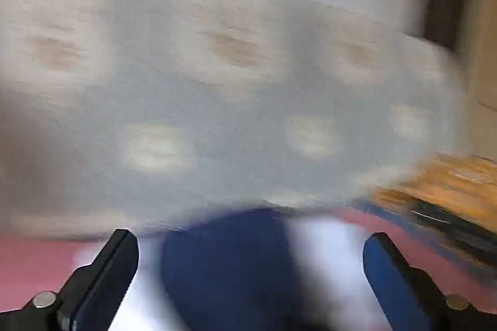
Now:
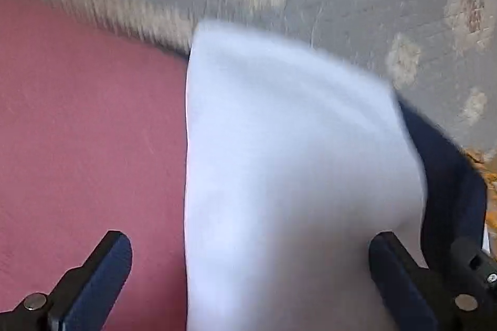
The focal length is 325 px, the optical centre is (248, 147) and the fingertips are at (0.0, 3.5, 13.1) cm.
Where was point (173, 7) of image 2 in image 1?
[113, 208]
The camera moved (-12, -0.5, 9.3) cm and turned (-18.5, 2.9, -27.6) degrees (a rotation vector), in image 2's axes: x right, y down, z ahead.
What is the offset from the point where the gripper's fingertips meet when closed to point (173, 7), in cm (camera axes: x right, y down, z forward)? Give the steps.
In image 1: (113, 208)
Lens distortion: too large to triangulate
Estimated depth ≈ 30.9 cm
Right of the camera ≈ -7.8 cm
Down from the camera ≈ -14.5 cm
Offset = (right, down, depth) - fingertips = (-7.8, -14.5, 30.9) - (0.0, 3.5, 13.1) = (-7.8, -18.0, 17.8) cm
Between the fingers? no
